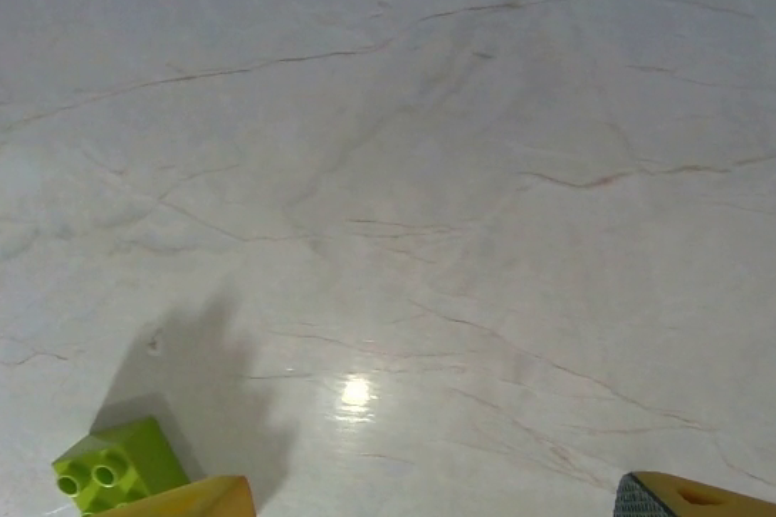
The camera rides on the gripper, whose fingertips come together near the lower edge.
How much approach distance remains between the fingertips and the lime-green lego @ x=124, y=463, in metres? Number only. 0.078
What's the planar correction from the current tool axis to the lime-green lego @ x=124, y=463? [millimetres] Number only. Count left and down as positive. [+106, +65]
